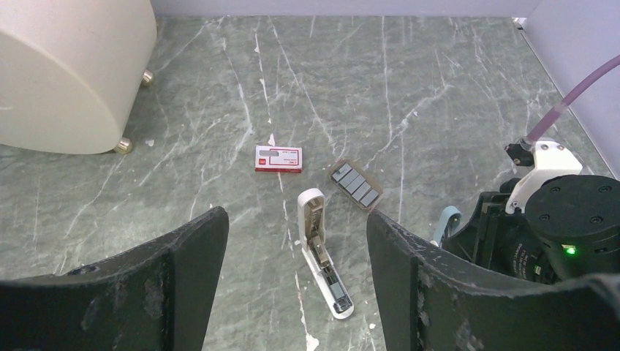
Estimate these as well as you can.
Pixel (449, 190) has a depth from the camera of 50.3 centimeters.
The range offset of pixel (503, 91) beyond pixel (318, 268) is 22.4 centimeters.
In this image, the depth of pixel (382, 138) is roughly 52.7 centimeters.
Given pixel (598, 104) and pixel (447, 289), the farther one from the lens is pixel (598, 104).
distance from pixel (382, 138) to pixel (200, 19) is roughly 40.2 centimeters
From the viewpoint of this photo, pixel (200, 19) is 58.4 centimeters away.
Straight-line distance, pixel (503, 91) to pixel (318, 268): 52.1 centimeters.
